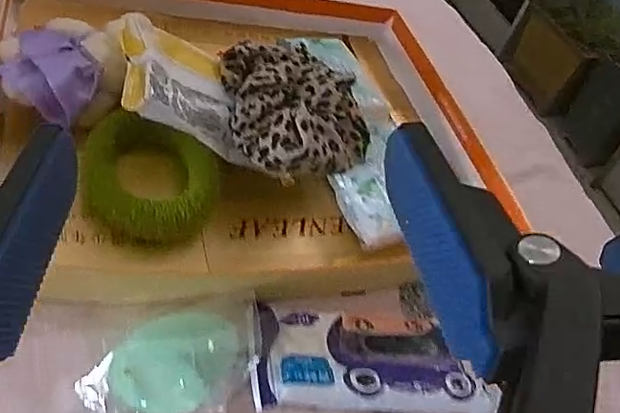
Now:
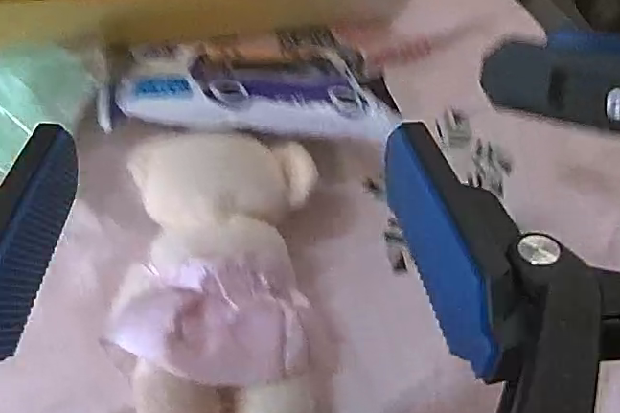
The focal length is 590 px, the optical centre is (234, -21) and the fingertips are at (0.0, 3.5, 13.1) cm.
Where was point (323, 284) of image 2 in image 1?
out of view
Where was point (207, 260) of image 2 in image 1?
out of view
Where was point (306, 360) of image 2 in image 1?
out of view
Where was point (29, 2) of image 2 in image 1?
[181, 253]
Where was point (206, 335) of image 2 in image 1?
out of view
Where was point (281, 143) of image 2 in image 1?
out of view
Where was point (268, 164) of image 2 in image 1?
out of view
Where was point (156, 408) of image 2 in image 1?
out of view
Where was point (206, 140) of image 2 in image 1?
out of view
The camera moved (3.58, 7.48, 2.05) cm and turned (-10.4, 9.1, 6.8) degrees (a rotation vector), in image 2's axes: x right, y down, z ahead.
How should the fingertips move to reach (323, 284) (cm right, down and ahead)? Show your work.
Same point in image 1: out of view, so can't triangulate
Depth ≈ 18.8 cm
Right of the camera ≈ 3.2 cm
Down from the camera ≈ 10.8 cm
From the fingertips = (right, down, depth) − fingertips = (3.2, 10.8, 18.8) − (0.0, 3.5, 13.1) = (3.2, 7.3, 5.7) cm
Between the fingers? no
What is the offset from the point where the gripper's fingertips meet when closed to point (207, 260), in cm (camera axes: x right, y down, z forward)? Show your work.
Same point in image 1: out of view, so can't triangulate
Depth ≈ 15.1 cm
Right of the camera ≈ -0.7 cm
Down from the camera ≈ 7.8 cm
From the fingertips = (right, down, depth) − fingertips = (-0.7, 7.8, 15.1) − (0.0, 3.5, 13.1) = (-0.7, 4.3, 2.0) cm
Between the fingers? no
